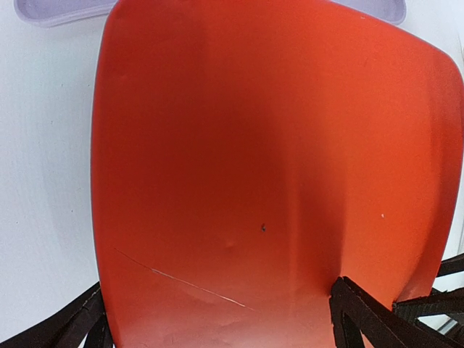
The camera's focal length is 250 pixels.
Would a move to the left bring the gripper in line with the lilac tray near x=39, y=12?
Yes.

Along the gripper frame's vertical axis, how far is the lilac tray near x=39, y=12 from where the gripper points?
136 mm up.

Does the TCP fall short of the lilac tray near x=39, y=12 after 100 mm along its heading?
No.

